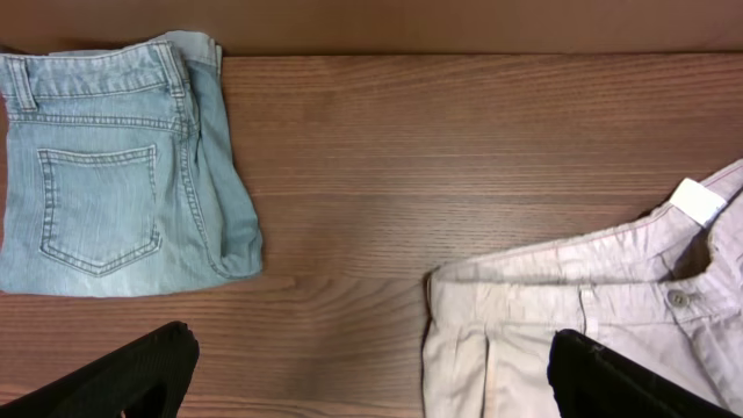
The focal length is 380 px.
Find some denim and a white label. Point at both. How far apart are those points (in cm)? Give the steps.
Denim: at (132, 221), depth ≈ 38.4 cm
White label: at (694, 199), depth ≈ 39.0 cm
Offset in the image plane ≈ 58.3 cm
Depth offset = 39.0 - 38.4 = 0.6 cm
Distance = √(offset in the image plane² + depth offset²) = √(58.3² + 0.6²) = 58.3 cm
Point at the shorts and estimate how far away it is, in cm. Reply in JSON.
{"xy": [635, 283], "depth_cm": 37.9}
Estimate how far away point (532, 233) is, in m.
0.393
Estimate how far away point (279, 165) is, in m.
0.419
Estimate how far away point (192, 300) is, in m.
0.399
